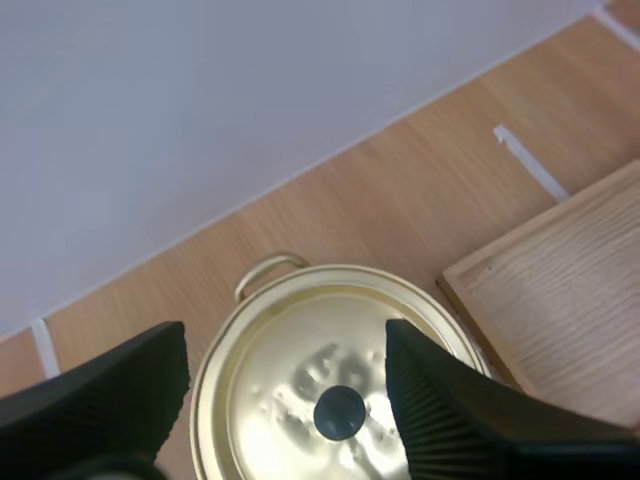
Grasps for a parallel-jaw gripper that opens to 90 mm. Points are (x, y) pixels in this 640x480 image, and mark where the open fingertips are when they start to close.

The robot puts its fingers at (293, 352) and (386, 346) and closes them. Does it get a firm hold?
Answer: No

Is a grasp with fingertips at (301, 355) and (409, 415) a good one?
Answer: No

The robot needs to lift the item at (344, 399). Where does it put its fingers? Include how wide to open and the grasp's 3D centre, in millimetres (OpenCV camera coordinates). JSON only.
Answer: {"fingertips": [[317, 374], [368, 451]], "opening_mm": 49, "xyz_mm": [8, 96, 216]}

